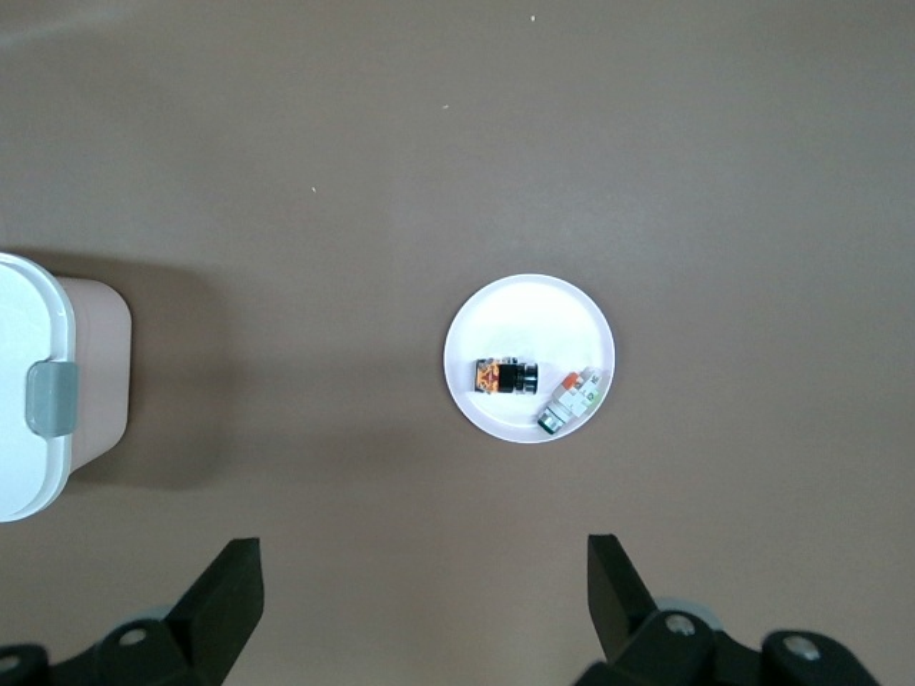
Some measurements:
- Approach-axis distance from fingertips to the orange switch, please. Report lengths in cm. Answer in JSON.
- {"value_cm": 42.6}
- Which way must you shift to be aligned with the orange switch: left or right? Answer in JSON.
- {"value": "right"}
